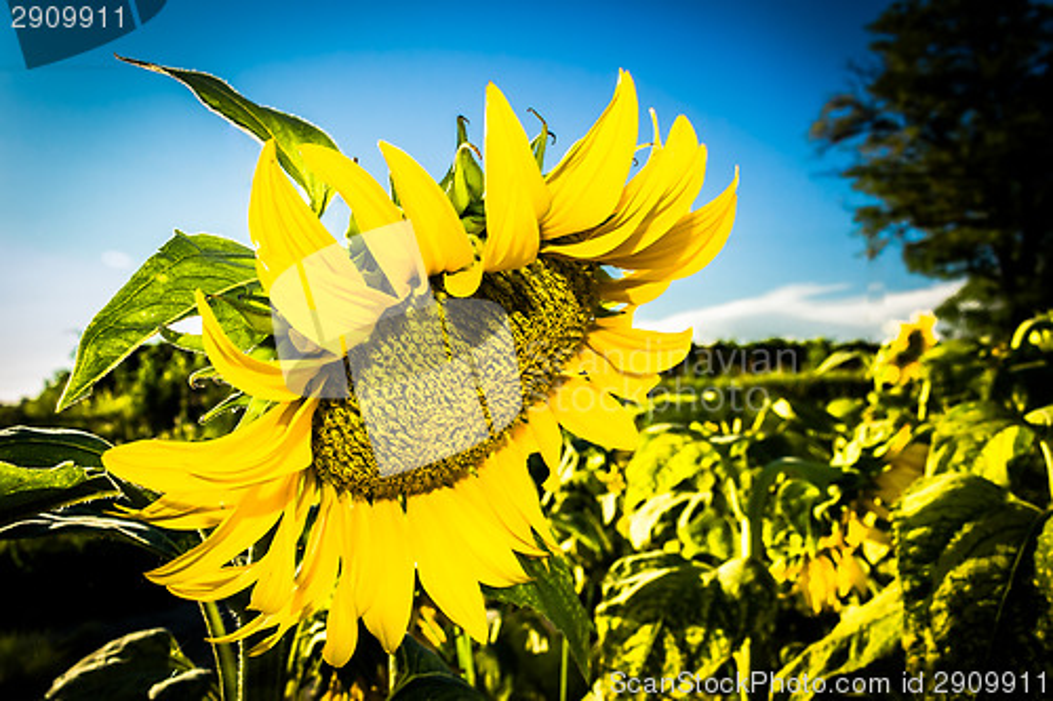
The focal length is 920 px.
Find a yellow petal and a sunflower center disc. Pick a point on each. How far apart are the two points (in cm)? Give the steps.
Yellow petal: pixel (222, 453), depth: about 33.2 cm
Sunflower center disc: pixel (403, 354), depth: about 37.0 cm
Difference in the image plane: about 7.0 cm
Depth difference = 37.0 - 33.2 = 3.8 cm
Distance = sqrt(difference in the image plane^2 + depth difference^2) = sqrt(7.0^2 + 3.8^2) = 8.0 cm
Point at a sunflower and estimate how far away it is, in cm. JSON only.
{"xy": [432, 356], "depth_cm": 37.6}
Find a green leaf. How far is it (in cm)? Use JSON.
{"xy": [257, 125], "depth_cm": 35.5}
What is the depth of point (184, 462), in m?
0.326
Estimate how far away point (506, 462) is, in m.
0.428
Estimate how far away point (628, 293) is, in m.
0.426
